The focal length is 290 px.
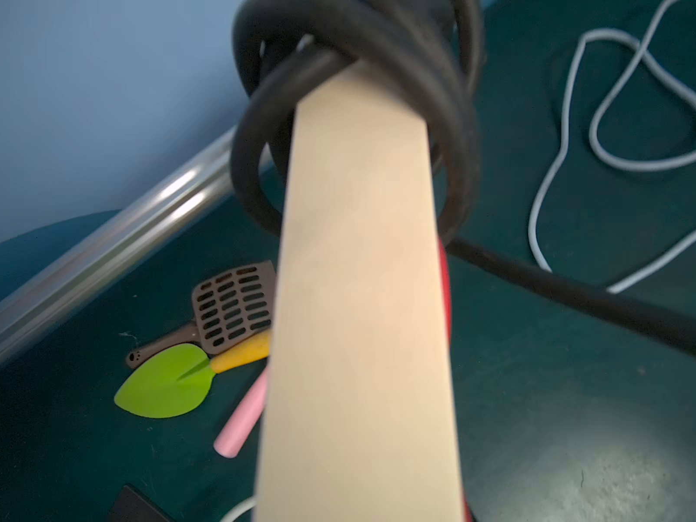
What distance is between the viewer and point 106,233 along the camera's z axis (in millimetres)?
296

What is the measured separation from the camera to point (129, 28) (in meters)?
0.239

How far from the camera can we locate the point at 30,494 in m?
0.318

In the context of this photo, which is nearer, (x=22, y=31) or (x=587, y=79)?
(x=22, y=31)

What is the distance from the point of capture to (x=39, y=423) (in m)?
0.341

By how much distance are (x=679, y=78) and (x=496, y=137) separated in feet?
0.712

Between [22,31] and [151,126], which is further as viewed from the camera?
[151,126]

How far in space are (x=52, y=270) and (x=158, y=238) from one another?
0.093 meters

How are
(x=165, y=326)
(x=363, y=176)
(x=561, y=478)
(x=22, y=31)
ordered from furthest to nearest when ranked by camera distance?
1. (x=165, y=326)
2. (x=561, y=478)
3. (x=22, y=31)
4. (x=363, y=176)

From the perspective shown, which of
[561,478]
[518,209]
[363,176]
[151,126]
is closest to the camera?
[363,176]

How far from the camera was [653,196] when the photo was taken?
29.6cm

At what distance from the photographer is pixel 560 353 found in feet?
0.875

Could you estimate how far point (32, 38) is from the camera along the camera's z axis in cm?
21.5

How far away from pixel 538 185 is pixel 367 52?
332 millimetres

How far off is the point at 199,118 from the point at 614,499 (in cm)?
50.6

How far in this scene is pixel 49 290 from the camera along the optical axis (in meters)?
0.291

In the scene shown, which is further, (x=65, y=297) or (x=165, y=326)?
(x=165, y=326)

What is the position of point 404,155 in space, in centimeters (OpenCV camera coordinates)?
(1.3, -2.2, 6.6)

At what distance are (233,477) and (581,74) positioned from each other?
58.0cm

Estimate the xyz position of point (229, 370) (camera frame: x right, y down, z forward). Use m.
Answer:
(-0.126, 0.112, 0.318)

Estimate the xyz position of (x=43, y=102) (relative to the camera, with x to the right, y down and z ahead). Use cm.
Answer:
(-22.2, -10.8, 23.8)

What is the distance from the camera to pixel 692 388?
9.38 inches

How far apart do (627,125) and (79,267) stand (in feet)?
1.945
